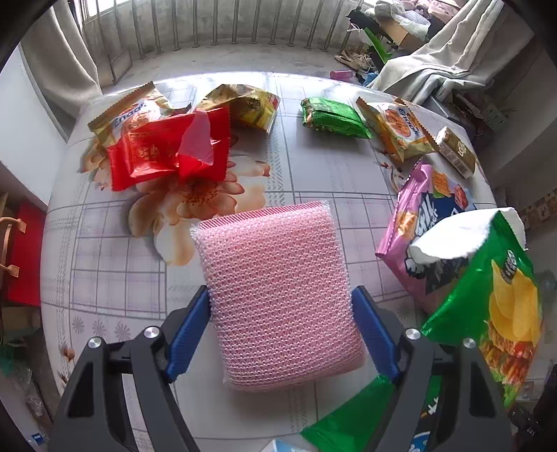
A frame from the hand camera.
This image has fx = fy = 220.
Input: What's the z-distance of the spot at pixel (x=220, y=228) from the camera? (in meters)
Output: 0.120
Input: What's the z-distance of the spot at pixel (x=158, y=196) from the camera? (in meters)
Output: 0.160
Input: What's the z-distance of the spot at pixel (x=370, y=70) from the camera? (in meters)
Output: 1.246
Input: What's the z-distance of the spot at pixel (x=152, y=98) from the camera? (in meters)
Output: 0.192
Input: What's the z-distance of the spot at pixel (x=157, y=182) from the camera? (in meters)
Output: 0.164
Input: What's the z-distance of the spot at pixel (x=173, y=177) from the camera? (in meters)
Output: 0.168
